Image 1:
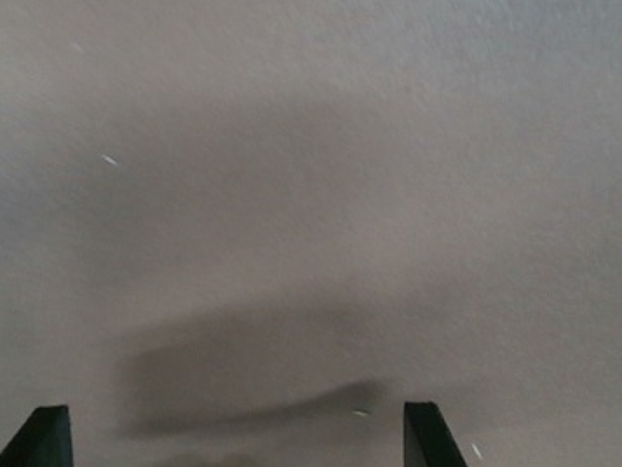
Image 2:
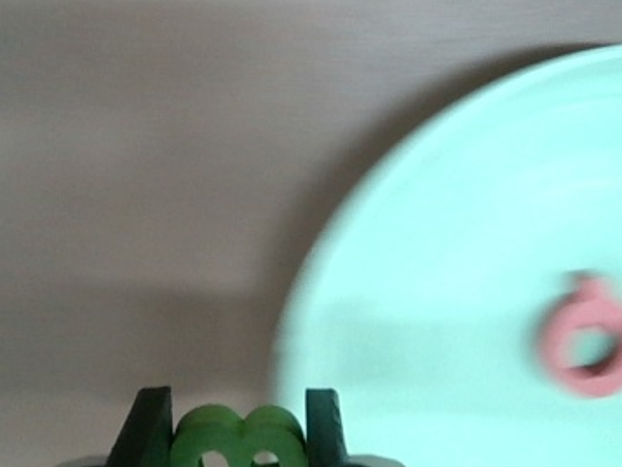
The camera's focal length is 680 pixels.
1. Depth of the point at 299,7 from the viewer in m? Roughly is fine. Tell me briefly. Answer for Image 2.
Depth: 0.18 m.
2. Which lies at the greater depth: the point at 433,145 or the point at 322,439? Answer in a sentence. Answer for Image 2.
The point at 433,145 is the farther one.
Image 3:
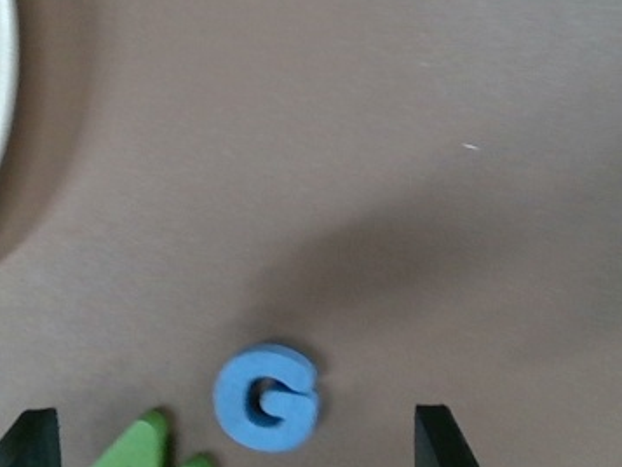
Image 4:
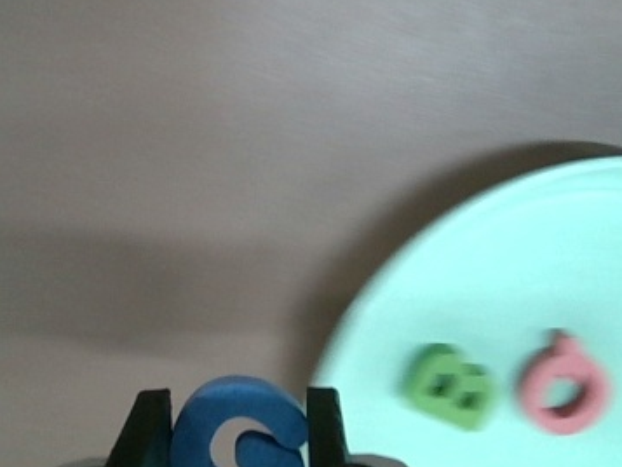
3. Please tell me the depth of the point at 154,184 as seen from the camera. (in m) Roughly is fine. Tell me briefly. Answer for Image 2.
Somewhere near 0.19 m.
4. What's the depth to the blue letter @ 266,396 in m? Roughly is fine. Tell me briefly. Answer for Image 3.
About 0.21 m.
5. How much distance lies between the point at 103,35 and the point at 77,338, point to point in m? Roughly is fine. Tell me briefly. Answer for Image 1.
About 0.07 m apart.
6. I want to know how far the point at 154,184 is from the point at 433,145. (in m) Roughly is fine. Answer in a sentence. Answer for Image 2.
The distance is about 0.08 m.
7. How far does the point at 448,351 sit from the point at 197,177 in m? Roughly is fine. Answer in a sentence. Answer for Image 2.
It comes to 0.09 m.
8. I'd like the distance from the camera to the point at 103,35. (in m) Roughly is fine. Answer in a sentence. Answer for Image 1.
I'd say 0.15 m.
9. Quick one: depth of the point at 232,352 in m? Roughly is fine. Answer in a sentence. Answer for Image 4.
The point at 232,352 sits about 0.24 m away.
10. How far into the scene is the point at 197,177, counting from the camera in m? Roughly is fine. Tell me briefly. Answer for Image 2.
Close to 0.19 m.
